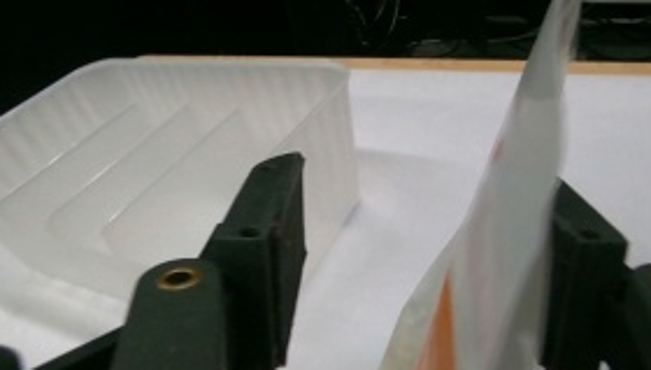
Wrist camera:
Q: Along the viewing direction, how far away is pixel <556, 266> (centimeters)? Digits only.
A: 7.6
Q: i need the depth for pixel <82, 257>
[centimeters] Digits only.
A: 27.8
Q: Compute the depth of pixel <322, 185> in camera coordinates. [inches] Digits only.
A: 10.9
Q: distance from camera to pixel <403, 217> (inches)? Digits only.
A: 12.2
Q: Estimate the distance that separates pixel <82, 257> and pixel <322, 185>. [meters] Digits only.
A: 0.134
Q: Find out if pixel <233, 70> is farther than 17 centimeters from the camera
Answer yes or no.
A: Yes
